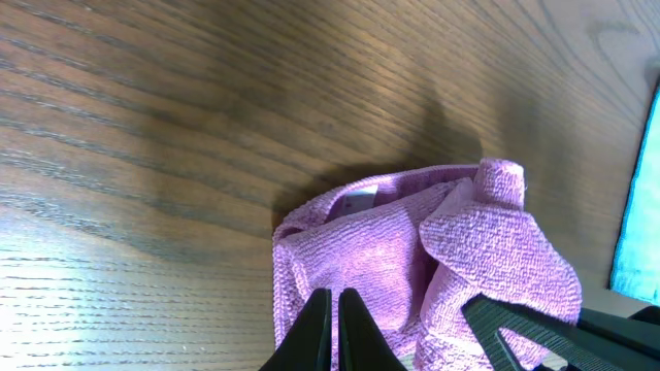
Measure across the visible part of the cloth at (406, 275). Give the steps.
Actual size ~ 12.4 cm
Endpoints: (273, 294), (557, 254)
Size in the image = sqrt((557 - 273)**2 + (294 - 254)**2) = 287 px
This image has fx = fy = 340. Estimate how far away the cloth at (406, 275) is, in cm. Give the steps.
Depth = focal length * actual size / size in the image = 340 * 12.4 / 287 = 14.7 cm
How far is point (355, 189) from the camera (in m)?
0.180
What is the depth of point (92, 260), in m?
0.133
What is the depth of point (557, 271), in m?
0.135
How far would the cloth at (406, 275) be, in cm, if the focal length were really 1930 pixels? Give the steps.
Depth = focal length * actual size / size in the image = 1930 * 12.4 / 287 = 83.4 cm
